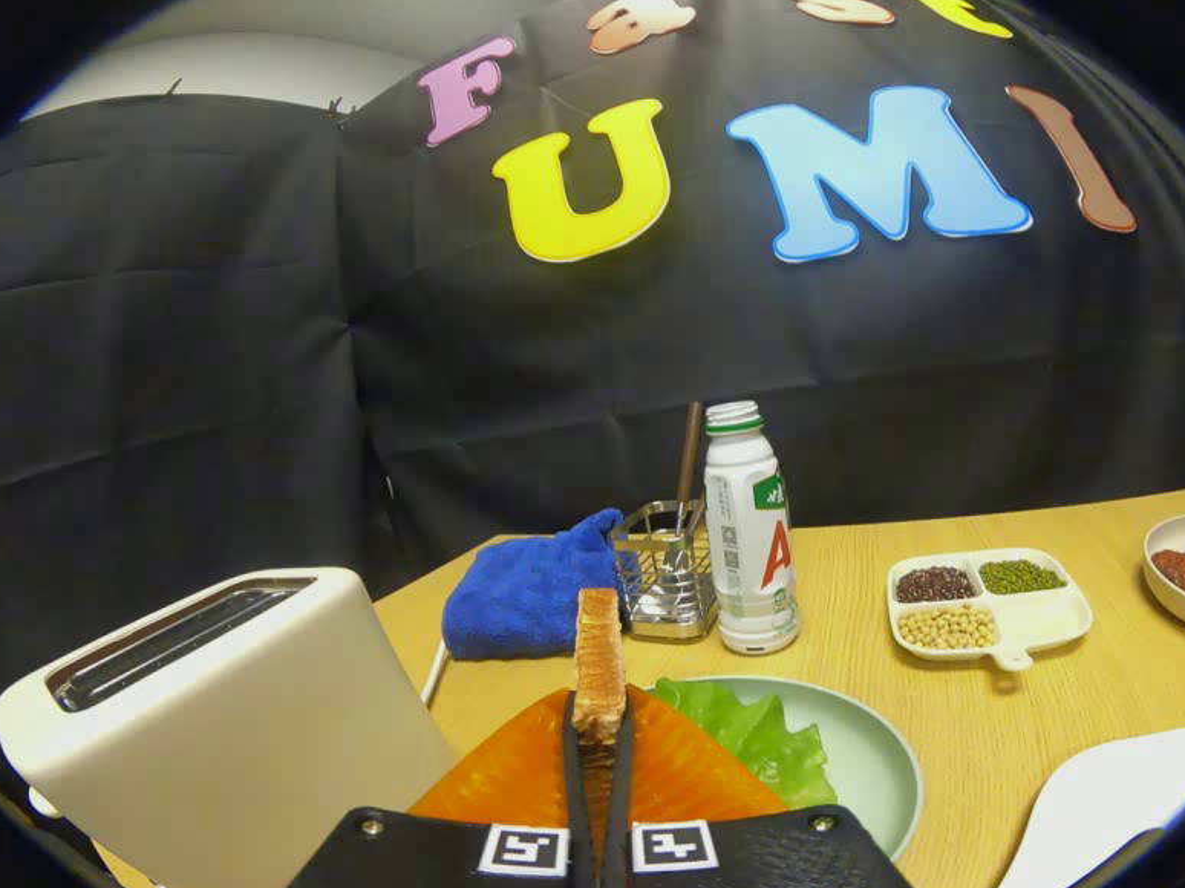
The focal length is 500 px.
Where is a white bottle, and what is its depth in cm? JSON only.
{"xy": [747, 510], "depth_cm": 31.9}
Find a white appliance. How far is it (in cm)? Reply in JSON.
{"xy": [230, 721], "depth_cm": 12.1}
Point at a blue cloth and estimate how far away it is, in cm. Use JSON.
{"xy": [516, 599], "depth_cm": 41.4}
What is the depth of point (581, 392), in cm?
73.2
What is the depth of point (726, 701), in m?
0.252
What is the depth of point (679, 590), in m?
0.400
